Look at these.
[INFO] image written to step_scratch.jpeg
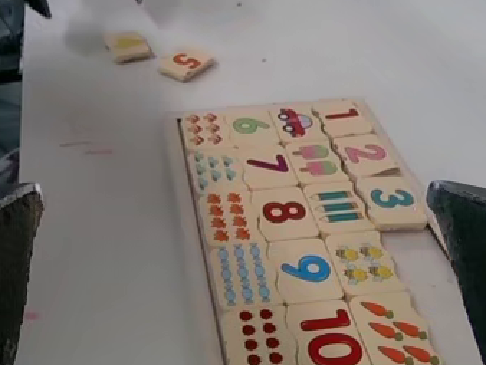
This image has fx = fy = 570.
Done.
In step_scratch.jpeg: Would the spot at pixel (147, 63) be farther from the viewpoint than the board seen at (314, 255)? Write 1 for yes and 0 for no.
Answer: 1
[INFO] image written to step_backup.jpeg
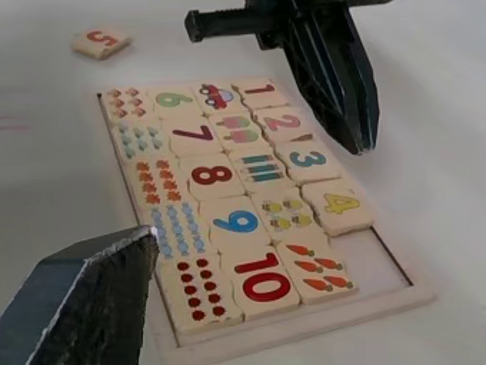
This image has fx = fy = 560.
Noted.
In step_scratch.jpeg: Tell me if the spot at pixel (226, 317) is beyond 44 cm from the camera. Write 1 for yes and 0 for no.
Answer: 0
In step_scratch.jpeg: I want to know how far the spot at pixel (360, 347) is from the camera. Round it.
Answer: That's 23 cm.
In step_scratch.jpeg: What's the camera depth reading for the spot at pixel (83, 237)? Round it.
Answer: It's 27 cm away.
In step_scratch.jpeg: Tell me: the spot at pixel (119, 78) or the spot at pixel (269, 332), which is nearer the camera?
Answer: I'd say the spot at pixel (269, 332).
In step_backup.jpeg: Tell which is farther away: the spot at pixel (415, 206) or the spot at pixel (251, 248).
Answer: The more distant is the spot at pixel (415, 206).
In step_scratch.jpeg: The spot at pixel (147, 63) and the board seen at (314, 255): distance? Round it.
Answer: roughly 21 cm
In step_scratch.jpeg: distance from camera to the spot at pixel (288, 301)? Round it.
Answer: I'd estimate 24 cm.
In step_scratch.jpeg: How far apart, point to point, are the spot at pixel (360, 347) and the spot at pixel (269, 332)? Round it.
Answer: Looks like 4 cm.
